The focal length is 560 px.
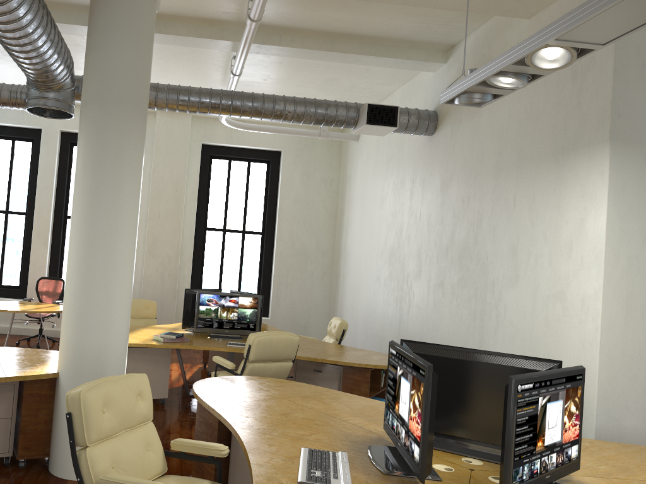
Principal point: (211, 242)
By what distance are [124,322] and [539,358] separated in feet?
8.89

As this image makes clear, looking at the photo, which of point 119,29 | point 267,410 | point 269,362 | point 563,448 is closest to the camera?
point 563,448

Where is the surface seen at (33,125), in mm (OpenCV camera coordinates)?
(-3380, -2229, 10655)

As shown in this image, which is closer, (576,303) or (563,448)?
(563,448)

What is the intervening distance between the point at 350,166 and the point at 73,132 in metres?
5.33

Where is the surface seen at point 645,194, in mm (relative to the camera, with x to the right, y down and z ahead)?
(3179, -349, 4099)

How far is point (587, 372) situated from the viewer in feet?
13.6

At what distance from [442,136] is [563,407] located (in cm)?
480

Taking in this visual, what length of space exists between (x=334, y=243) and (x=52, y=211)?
5.49 m

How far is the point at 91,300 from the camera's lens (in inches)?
161

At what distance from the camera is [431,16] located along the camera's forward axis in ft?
19.5

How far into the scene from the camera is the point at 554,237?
4.61 meters

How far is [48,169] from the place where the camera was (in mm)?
10651

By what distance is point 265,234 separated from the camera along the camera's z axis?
11.1 meters

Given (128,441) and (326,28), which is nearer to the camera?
(128,441)

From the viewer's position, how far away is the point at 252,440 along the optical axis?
9.63 feet

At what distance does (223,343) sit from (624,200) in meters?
3.94

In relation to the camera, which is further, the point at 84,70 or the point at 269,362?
the point at 269,362

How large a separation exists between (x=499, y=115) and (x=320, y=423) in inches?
154

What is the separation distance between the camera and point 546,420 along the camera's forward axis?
2.44m

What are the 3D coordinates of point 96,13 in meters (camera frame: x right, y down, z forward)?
(-0.87, -1.73, 4.22)

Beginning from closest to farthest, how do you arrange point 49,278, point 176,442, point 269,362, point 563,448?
point 563,448 → point 176,442 → point 269,362 → point 49,278

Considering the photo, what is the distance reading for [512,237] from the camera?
518 cm
